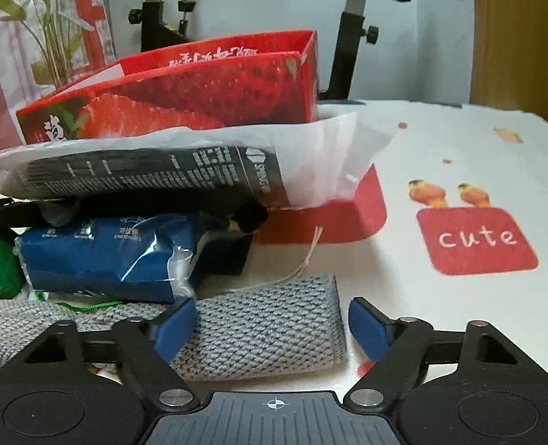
Point (537, 338) from point (63, 226), distance (centimeters)?

about 32 centimetres

Is it point (132, 82) or point (63, 226) that's closer to the camera?

point (63, 226)

Tell me the distance from the viewpoint to point (463, 20). (in centimeters)

about 53 centimetres

